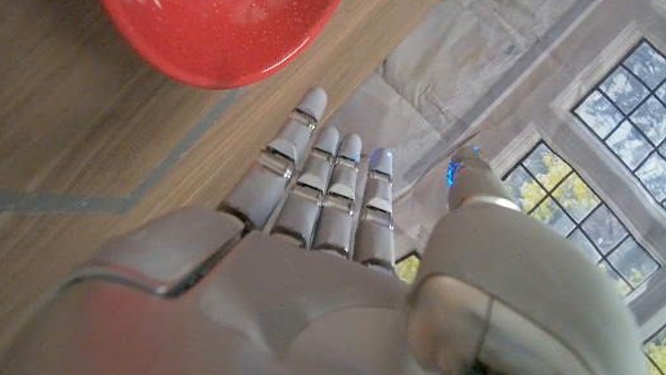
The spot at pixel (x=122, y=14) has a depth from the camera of 122 millimetres.
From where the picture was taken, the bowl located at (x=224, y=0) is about 200 millimetres away.
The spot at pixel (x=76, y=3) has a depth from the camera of 155 millimetres.
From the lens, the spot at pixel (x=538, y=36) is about 482 millimetres away.
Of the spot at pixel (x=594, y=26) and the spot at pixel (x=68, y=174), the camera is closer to the spot at pixel (x=68, y=174).
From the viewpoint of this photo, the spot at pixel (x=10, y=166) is 193 millimetres away.
